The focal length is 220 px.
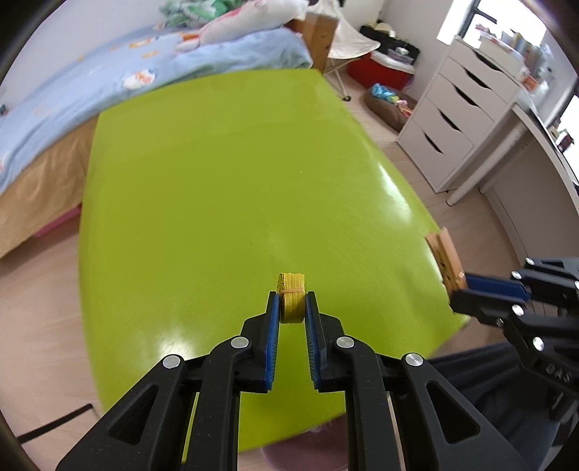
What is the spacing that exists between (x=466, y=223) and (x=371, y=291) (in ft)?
3.304

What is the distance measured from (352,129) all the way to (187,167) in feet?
0.855

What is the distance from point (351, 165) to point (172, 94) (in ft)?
1.181

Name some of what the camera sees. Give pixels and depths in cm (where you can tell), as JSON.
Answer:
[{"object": "green table", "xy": [235, 174], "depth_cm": 24.1}, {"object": "blue cover", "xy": [109, 83]}, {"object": "clothespin", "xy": [446, 259], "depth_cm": 11.4}]

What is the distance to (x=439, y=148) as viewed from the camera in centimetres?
76.2

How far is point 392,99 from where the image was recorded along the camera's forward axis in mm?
1009

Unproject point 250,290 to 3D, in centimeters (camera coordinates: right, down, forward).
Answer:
(-3.6, 3.9, 18.9)

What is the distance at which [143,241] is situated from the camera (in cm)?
19.0

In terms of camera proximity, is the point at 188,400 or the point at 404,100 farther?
the point at 404,100

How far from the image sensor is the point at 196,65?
1.066ft

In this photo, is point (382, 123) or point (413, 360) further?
point (382, 123)

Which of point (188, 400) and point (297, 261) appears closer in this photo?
point (188, 400)

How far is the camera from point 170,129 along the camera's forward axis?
0.263 meters

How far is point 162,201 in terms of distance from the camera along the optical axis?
21.3cm

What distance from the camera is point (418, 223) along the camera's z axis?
258 mm

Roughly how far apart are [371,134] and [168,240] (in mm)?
1087

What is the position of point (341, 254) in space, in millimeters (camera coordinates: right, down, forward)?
(49, 9, 219)

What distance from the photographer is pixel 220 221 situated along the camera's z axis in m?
0.213
